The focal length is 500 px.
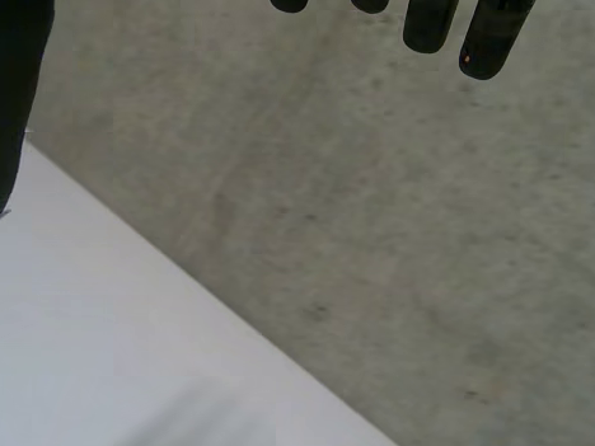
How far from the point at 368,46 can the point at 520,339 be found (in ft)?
1.28

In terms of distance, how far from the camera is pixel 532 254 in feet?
1.92

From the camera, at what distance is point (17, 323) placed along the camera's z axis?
40.8 centimetres

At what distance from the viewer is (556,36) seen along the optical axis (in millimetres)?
559

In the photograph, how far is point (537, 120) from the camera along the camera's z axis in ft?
1.88

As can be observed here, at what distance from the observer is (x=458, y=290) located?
1.999 ft

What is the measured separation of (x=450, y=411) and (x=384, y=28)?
47.0 cm

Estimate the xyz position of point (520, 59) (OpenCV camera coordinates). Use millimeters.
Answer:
(254, -187, 571)

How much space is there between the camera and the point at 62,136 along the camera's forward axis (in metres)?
0.75

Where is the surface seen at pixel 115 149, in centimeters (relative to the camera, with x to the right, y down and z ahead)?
(-27.1, -10.9, 72.4)

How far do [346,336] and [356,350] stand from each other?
0.02m

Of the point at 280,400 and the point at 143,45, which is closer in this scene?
the point at 280,400

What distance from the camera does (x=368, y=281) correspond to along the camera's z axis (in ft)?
2.09

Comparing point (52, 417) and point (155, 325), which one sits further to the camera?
point (155, 325)

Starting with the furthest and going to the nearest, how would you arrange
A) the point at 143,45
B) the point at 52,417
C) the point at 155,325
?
the point at 143,45 > the point at 155,325 > the point at 52,417

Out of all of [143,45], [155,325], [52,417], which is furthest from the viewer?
[143,45]

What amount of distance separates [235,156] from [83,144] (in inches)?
9.94

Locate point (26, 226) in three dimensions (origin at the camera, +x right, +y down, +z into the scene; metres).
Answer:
(-0.303, 0.005, 0.544)

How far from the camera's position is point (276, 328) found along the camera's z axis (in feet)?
2.21

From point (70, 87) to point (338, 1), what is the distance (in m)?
0.42

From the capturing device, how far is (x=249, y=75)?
2.164 ft

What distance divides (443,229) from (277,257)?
0.693 ft
